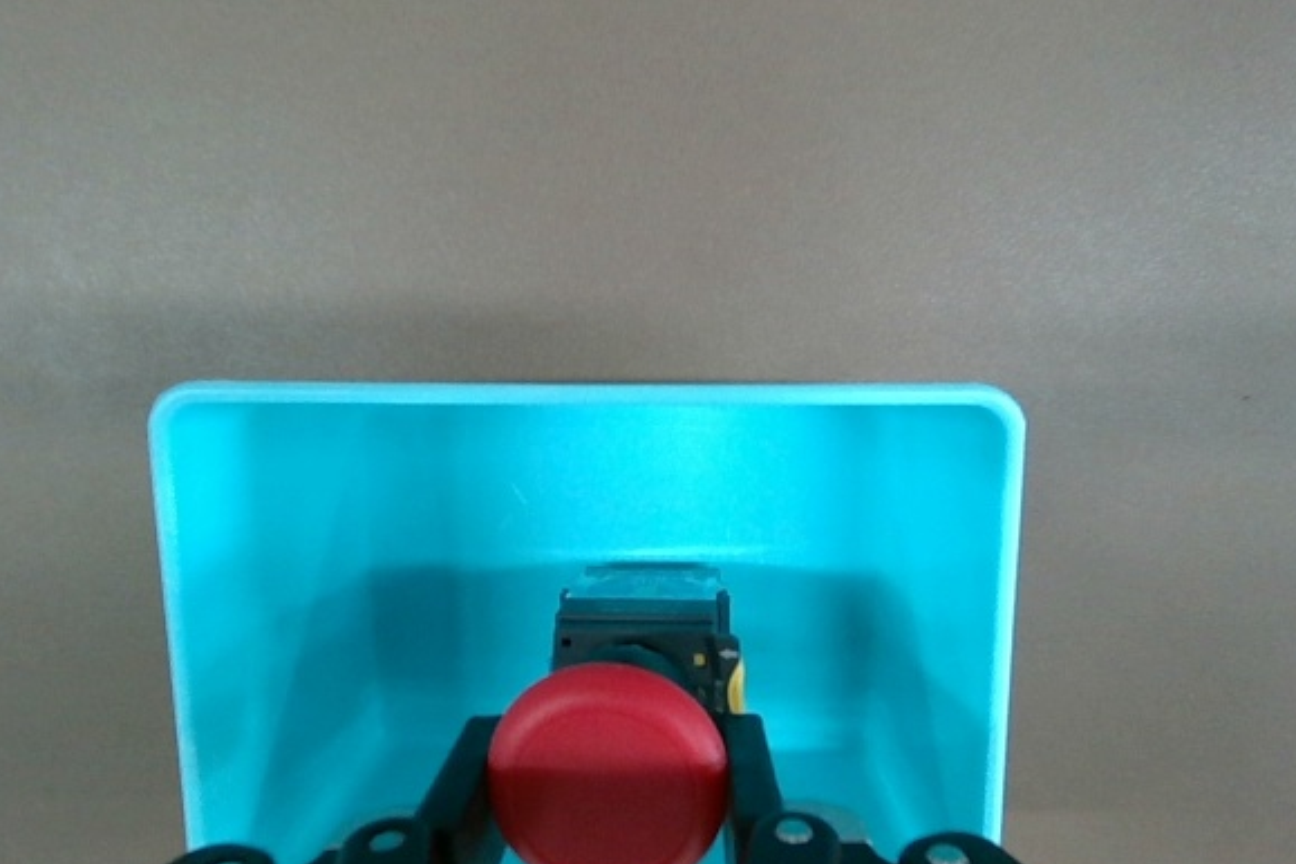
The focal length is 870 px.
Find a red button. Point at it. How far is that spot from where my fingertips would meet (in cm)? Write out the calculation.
Where the fingertips would meet: at (615, 765), depth ≈ 16.4 cm
Red button: at (605, 757), depth ≈ 13.2 cm
Forward = object depth − fingertip depth = 13.2 − 16.4 = -3.2 cm
Right of the fingertips ≈ 0.1 cm
Down from the fingertips ≈ -1.3 cm
Straight-line distance = √(forward² + right² + down²) = √((-3.2)² + 0.1² + (-1.3)²) = 3.5 cm
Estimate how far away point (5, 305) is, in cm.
20.8
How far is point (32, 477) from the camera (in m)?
0.214
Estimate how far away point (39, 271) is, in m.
0.207
